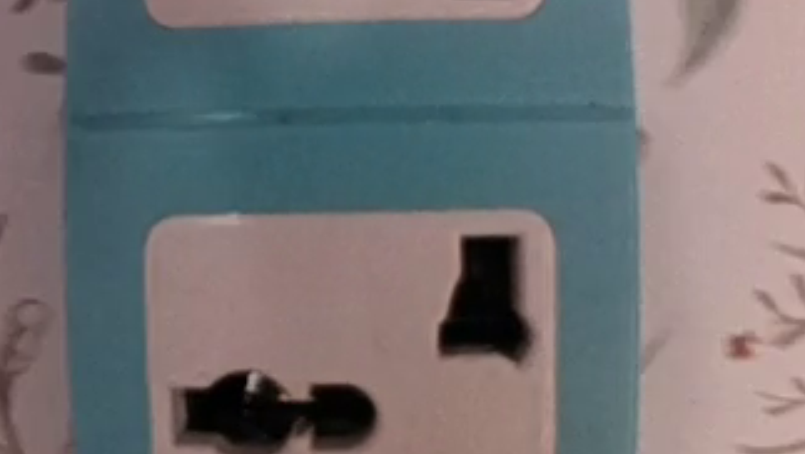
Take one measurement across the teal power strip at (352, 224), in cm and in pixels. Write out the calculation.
True size ≈ 4.7 cm
Edges: (68, 224), (636, 224)
Apparent size = 636 - 68 = 568 px
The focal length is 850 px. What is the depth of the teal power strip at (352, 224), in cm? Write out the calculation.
Distance = focal length · true size / apparent size = 850 · 4.7 / 568 = 7.0 cm
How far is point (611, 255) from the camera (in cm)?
6.7
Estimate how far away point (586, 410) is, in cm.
6.7
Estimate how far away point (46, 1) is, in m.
0.105
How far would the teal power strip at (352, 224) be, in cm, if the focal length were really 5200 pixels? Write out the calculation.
Distance = focal length · true size / apparent size = 5200 · 4.7 / 568 = 43.0 cm
